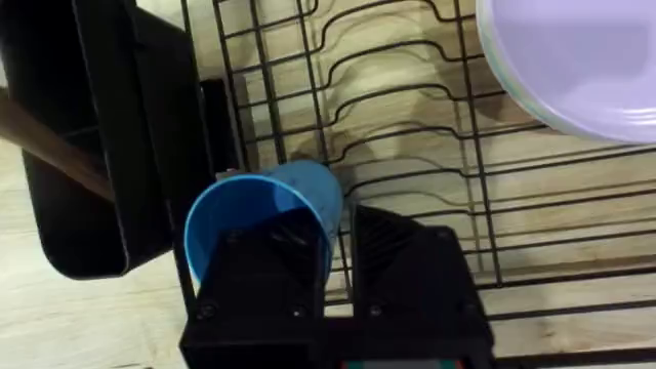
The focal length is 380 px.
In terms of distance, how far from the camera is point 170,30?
9.90 inches

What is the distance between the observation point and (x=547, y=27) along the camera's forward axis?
224mm

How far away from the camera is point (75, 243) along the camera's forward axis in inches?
8.38

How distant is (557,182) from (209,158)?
0.833 ft

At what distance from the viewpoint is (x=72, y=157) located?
18.6 centimetres

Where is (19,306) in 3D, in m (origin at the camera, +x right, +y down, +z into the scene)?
(-0.301, 0.123, 0.361)

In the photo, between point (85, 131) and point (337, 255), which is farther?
point (337, 255)

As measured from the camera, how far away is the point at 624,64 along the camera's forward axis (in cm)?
22.4

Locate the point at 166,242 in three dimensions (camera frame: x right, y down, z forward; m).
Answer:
(-0.096, 0.037, 0.216)

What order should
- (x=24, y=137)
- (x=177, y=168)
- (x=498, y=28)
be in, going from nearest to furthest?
(x=24, y=137) → (x=498, y=28) → (x=177, y=168)

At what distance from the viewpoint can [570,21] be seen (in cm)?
22.7

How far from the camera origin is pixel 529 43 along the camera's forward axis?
218mm

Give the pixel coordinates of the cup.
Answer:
(261, 210)

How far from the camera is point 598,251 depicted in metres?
0.277

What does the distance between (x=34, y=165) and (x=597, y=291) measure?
375 millimetres

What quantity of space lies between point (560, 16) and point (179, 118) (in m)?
0.245

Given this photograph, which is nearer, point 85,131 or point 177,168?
point 85,131

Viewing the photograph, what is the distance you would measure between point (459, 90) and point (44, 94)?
26.8 cm
